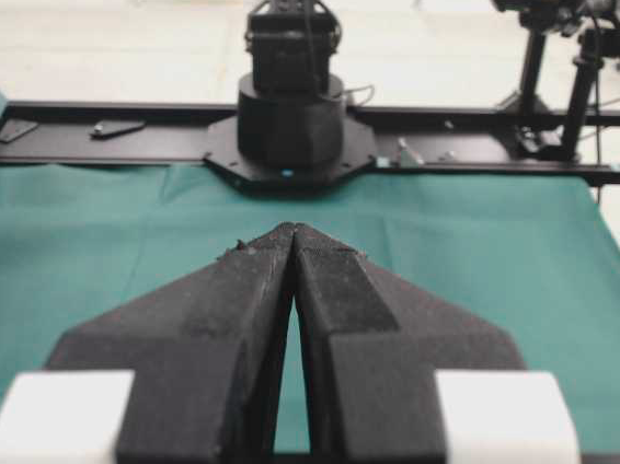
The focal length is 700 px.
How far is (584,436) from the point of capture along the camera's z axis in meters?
0.46

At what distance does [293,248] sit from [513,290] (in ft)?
1.60

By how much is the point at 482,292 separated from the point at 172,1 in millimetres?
3107

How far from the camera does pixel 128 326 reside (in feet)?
0.21

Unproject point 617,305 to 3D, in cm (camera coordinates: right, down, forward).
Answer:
(24.7, 5.9, 56.9)

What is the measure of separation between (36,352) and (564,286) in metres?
0.41

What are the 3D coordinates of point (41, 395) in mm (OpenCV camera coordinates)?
(-21, 13, 55)

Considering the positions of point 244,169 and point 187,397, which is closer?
point 187,397

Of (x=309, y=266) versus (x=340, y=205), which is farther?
(x=340, y=205)

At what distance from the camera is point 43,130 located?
742 mm

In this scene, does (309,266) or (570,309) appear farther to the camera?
(570,309)

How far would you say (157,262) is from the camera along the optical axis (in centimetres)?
55.6

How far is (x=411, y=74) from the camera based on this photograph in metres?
2.88

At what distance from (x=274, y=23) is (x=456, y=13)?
10.260 ft

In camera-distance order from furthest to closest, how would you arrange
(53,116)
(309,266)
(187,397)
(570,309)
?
(53,116), (570,309), (309,266), (187,397)

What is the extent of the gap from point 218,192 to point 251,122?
7.4cm

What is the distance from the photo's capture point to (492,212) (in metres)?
0.66

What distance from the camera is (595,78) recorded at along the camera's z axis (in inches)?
29.99

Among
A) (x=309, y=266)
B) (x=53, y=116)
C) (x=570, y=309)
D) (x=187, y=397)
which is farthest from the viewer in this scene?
(x=53, y=116)

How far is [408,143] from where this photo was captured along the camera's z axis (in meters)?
0.78

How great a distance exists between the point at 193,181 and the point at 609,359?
389 mm

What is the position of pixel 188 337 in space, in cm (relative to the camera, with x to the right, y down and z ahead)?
(-1.1, 1.0, 6.3)

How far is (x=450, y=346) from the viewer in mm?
63
